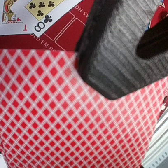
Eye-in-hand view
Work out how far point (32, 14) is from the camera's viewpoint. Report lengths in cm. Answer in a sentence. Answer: Point (32, 14) has a depth from the camera of 16.3 cm.
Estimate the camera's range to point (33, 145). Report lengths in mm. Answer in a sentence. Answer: The range from the camera to point (33, 145) is 46 mm.
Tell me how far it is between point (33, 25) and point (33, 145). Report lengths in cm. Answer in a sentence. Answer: Between point (33, 25) and point (33, 145), the distance is 16.4 cm.
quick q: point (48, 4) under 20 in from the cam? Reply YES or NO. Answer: YES.
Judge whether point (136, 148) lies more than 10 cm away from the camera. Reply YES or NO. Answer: NO.
